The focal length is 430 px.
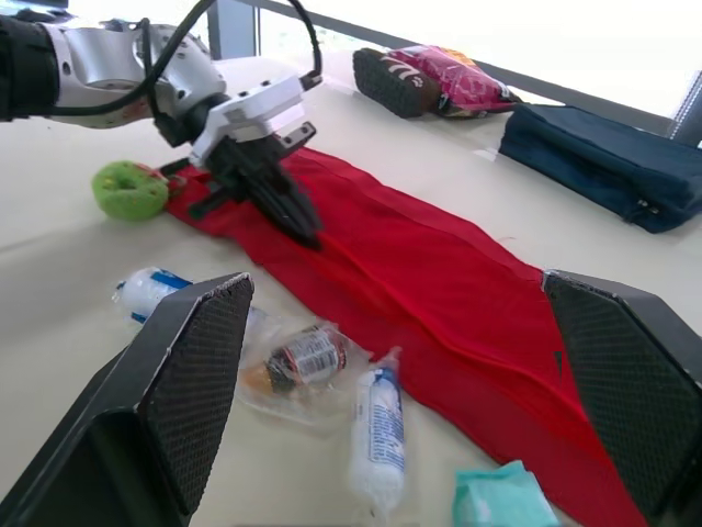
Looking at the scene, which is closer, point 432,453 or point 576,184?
point 432,453

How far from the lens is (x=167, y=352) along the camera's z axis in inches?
2.50

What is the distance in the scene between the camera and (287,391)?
247 mm

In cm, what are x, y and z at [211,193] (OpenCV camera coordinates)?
(-11.7, -5.8, 35.8)

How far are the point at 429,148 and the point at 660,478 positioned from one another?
0.526m

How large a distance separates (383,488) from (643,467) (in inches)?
5.88

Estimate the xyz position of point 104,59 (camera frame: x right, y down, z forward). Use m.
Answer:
(-0.166, -0.137, 0.286)

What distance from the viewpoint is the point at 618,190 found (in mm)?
466

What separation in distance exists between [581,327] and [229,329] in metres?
0.072

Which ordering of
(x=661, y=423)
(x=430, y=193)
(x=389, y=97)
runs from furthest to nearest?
(x=389, y=97) > (x=430, y=193) > (x=661, y=423)

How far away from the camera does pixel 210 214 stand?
1.194 feet

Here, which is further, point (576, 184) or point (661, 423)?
point (576, 184)

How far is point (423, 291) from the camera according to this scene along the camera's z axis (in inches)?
12.40

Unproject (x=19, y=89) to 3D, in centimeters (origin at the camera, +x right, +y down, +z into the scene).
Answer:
(-20.6, -10.7, 26.3)

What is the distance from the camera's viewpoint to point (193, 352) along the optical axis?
7.0 centimetres

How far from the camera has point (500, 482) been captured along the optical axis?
0.660ft

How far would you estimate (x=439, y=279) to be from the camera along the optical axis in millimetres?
329

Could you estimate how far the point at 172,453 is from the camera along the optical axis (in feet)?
0.204

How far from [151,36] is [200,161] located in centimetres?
8.8

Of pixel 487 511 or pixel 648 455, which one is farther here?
pixel 487 511

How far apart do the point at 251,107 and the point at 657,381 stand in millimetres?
278

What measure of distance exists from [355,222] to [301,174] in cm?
9.2

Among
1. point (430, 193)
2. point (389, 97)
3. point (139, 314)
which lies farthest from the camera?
point (389, 97)
